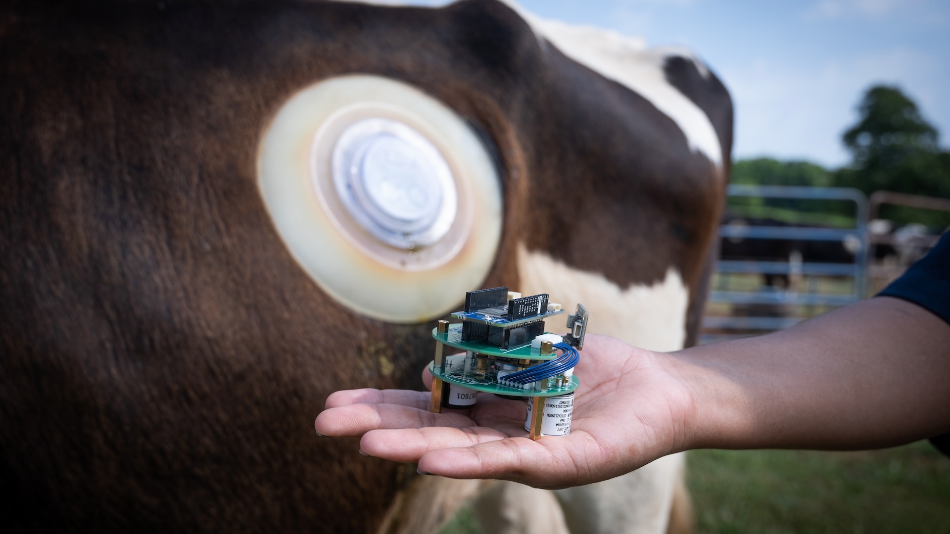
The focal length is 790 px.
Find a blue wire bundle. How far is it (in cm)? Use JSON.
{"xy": [546, 368], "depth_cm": 36.2}
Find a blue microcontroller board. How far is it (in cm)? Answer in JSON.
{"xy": [500, 320], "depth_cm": 37.2}
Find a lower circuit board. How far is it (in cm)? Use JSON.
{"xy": [498, 388], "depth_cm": 36.9}
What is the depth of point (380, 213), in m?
0.549
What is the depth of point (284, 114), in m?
0.554
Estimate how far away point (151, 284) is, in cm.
49.7
